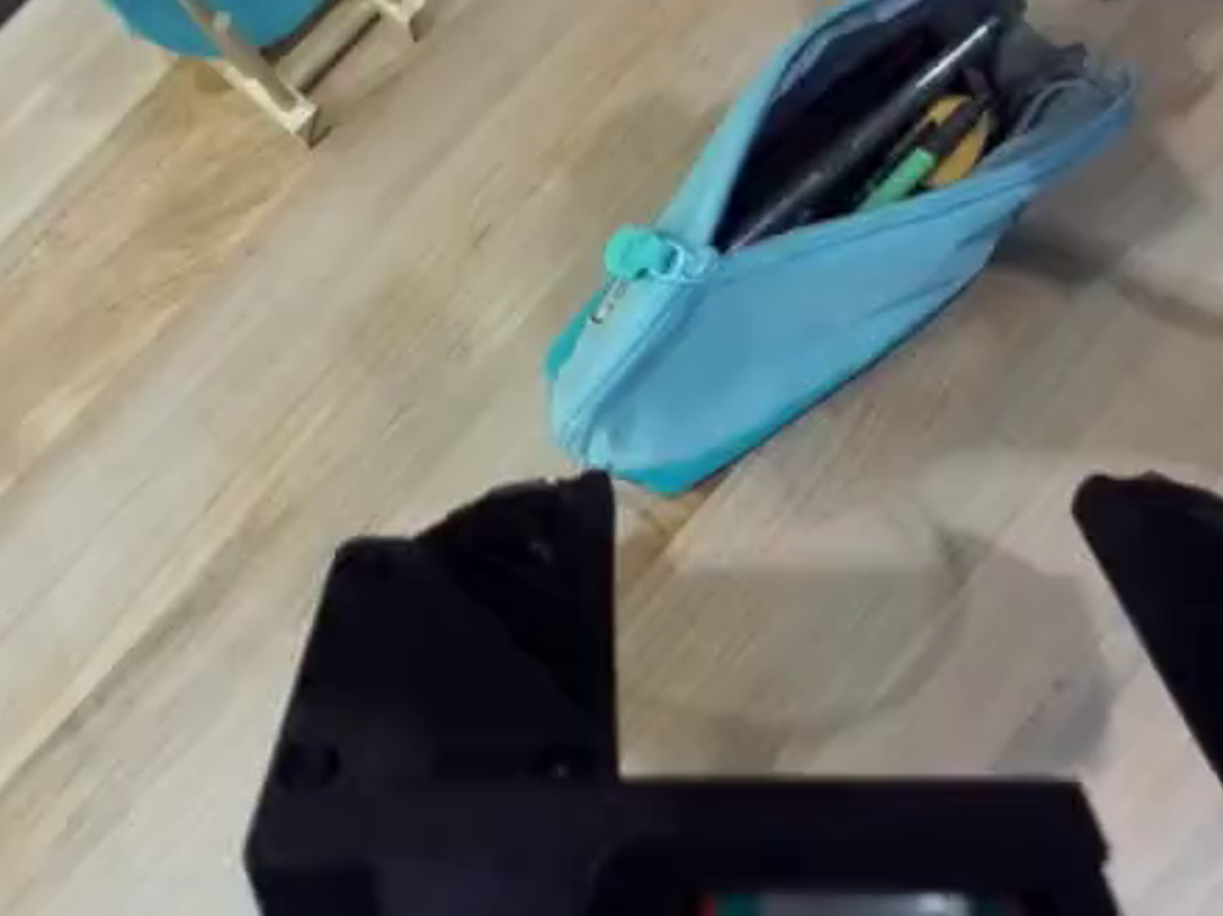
### The bag — how long is it?
About 22.7 centimetres.

### Which is further off, the light wooden stand seen at [275, 82] or the bag?
The light wooden stand.

